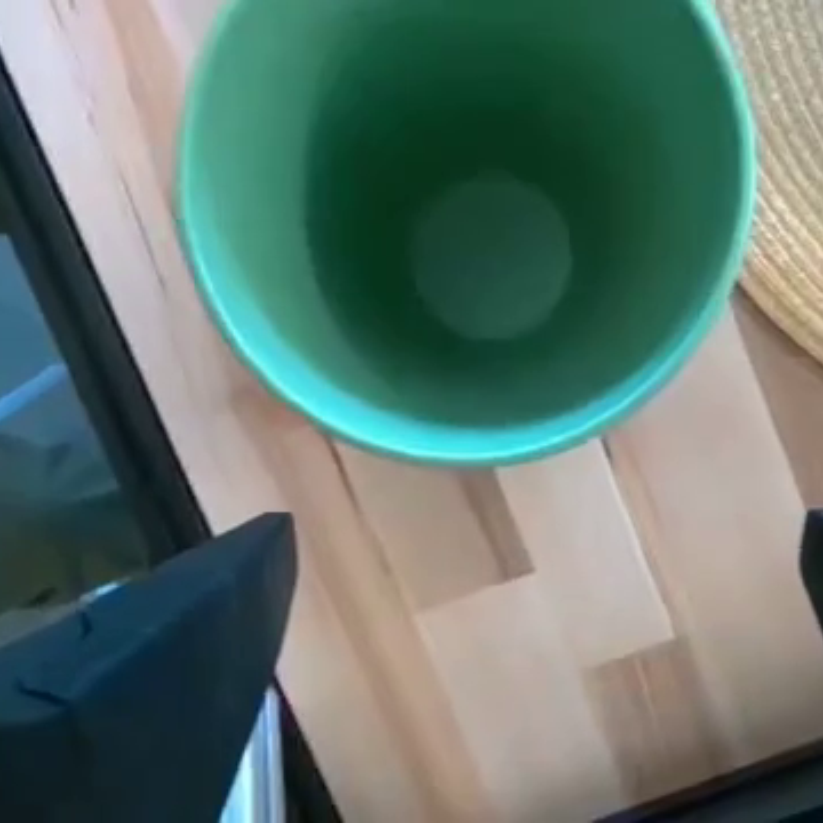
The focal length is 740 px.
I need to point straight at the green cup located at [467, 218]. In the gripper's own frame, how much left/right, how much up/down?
Left: 1.9 cm, up: 3.1 cm
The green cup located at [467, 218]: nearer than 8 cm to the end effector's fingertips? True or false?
False
